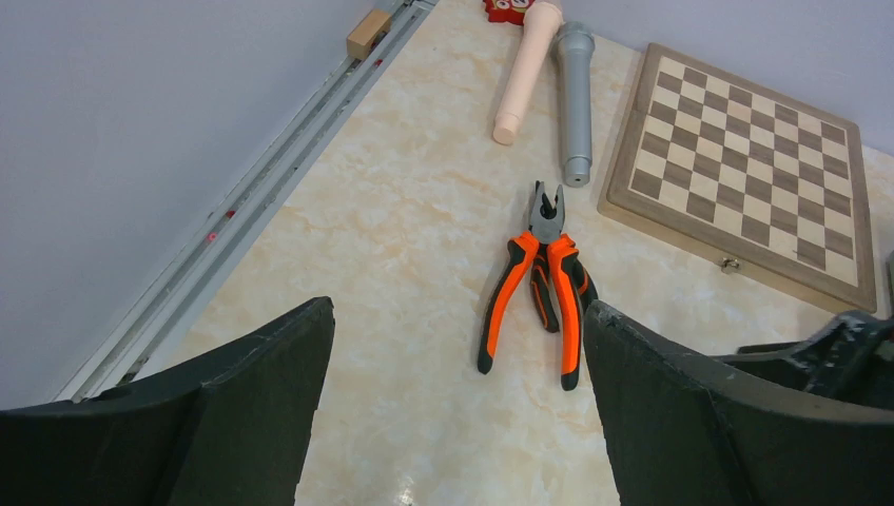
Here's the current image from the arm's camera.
<question>If the hand keeps moving straight where it points, how far until the fingertips are level with the orange-and-black long-nose pliers at <541, 248> in cm? No need to be exact. Return JSON.</question>
<answer>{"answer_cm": 19}</answer>
<question>Camera view: the orange-and-black long-nose pliers at <541, 248> left or right of the gripper? Return JSON.</question>
<answer>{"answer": "right"}</answer>
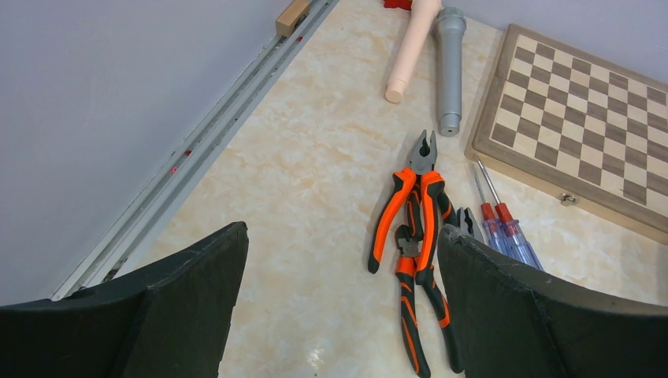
<question>If the hand keeps moving straight where it points, how far until the fingertips are level with the pliers at <418, 180> in cm? No need to be exact. Return JSON.</question>
<answer>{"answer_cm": 19}</answer>
<question>Camera view: the pliers at <418, 180> left or right of the gripper? Return JSON.</question>
<answer>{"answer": "right"}</answer>
